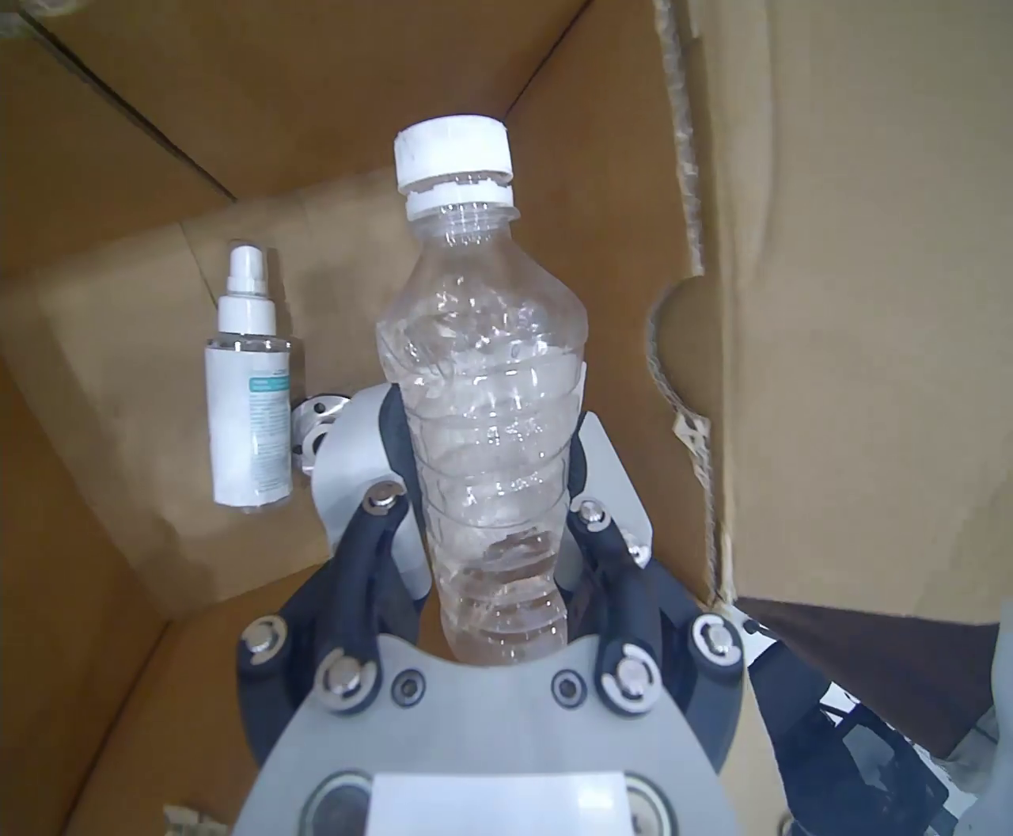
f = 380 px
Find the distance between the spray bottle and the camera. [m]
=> 0.188
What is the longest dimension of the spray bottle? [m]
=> 0.137
